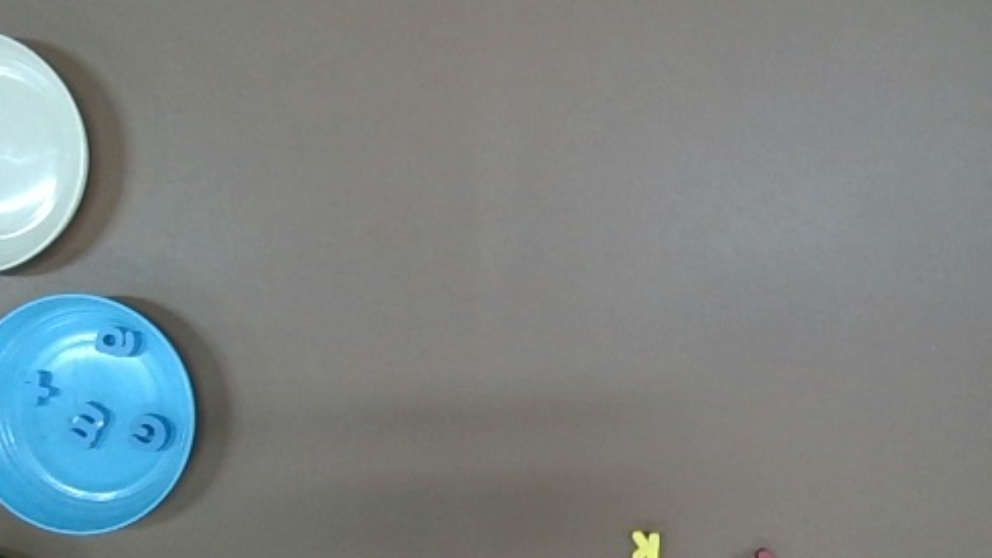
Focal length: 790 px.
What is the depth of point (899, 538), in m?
0.63
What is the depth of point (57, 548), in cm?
66.8
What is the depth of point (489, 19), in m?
0.63
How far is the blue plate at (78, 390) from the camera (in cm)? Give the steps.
True span ≈ 19.7 cm
Opposite edges: (78, 295), (78, 534)
Span in pixels = 534 - 295 = 239 px
Distance from the camera = focal length * true span / span in pixels = 790 * 19.7 / 239 = 65.1 cm
